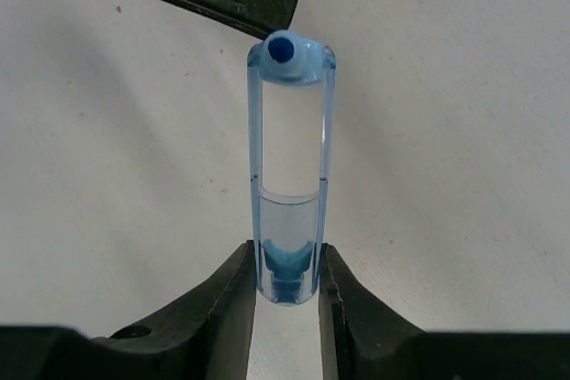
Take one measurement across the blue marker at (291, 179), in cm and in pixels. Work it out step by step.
True size ≈ 8.5 cm
Edge pixels: (291, 32), (291, 304)
Size in the image = 304 − 32 = 272 px
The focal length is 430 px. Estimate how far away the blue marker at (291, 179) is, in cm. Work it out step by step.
Depth = focal length × true size ÷ size in the image = 430 × 8.5 ÷ 272 = 13.4 cm
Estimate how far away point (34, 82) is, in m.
0.37
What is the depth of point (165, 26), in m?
0.38
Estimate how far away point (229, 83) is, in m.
0.37
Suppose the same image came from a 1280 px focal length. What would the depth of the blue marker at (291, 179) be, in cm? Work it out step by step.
Depth = focal length × true size ÷ size in the image = 1280 × 8.5 ÷ 272 = 40.0 cm
